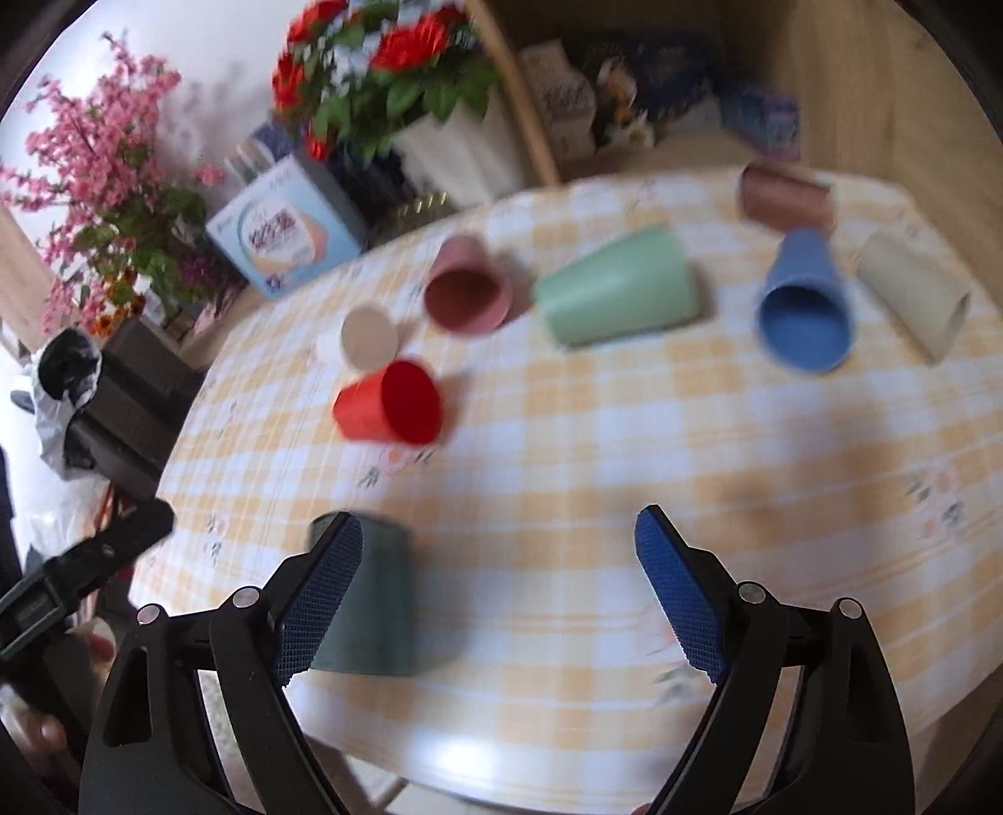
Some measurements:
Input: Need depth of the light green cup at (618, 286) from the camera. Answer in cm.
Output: 23.2 cm
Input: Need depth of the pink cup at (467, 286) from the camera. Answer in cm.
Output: 34.2 cm
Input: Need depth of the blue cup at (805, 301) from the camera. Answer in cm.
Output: 20.1 cm
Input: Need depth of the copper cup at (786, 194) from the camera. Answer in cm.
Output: 23.1 cm
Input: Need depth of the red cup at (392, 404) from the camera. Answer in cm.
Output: 25.4 cm
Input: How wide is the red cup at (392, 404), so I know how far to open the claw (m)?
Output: 0.057 m
